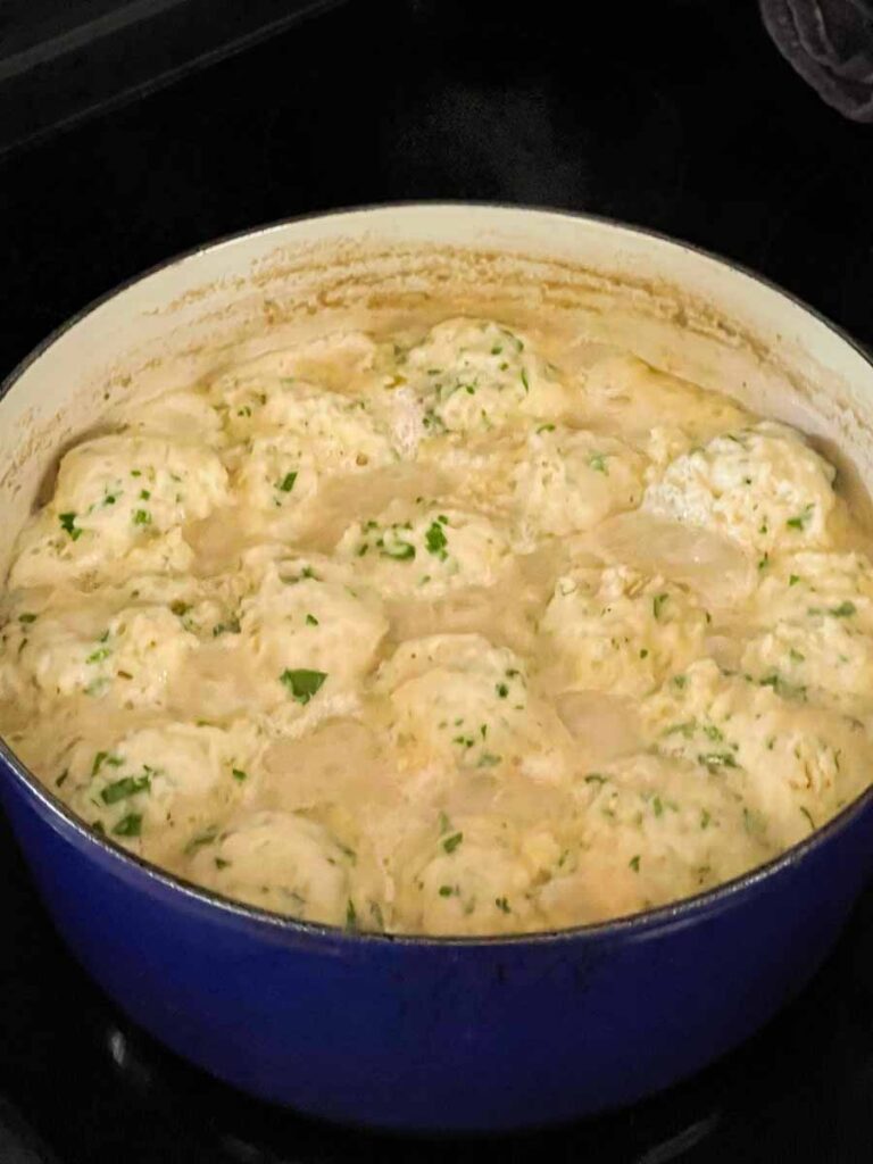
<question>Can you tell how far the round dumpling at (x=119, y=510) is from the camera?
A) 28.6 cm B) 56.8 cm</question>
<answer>B)</answer>
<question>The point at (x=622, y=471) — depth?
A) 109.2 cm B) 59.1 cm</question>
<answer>B)</answer>
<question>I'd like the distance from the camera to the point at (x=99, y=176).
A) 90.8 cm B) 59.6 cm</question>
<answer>B)</answer>
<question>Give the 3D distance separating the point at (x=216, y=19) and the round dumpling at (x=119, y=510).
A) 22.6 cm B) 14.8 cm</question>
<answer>B)</answer>
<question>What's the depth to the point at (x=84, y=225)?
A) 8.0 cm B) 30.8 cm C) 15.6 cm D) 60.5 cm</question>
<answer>D)</answer>
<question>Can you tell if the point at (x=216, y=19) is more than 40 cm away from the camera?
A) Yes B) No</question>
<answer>A)</answer>
